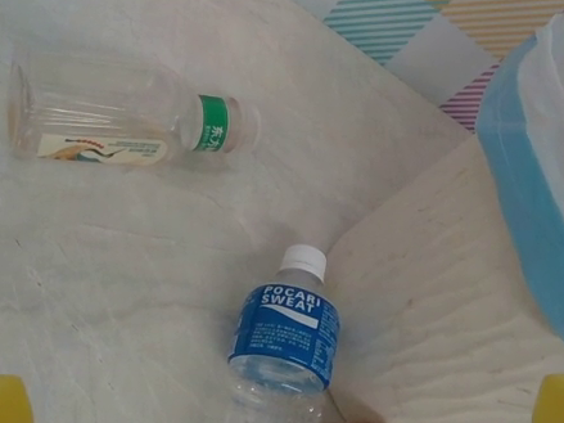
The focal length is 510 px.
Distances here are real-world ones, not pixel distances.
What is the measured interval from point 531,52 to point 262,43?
276 mm

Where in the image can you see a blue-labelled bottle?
(283,345)

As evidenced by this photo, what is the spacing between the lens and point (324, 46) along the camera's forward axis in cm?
52.3

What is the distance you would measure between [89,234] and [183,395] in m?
0.115

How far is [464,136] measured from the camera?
1.947ft

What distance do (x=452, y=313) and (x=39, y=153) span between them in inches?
9.79

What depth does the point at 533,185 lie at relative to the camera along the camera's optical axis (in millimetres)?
213

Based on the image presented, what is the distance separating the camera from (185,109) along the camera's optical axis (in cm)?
35.0

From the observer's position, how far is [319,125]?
18.48 inches

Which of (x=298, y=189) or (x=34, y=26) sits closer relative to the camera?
(x=34, y=26)

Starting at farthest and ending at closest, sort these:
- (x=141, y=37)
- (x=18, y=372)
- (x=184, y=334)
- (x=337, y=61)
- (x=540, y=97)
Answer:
(x=337, y=61) > (x=141, y=37) > (x=184, y=334) > (x=18, y=372) > (x=540, y=97)

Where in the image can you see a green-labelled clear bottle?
(118, 126)

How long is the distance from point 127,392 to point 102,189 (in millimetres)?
130

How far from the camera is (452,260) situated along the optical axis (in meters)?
0.261

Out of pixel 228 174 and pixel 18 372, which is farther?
pixel 228 174

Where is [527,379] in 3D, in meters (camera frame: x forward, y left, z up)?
(0.228, -0.111, -0.076)

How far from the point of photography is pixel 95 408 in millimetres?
277

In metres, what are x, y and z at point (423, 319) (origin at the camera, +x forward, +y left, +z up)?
(0.276, -0.077, -0.059)

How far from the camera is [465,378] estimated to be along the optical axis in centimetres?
25.6
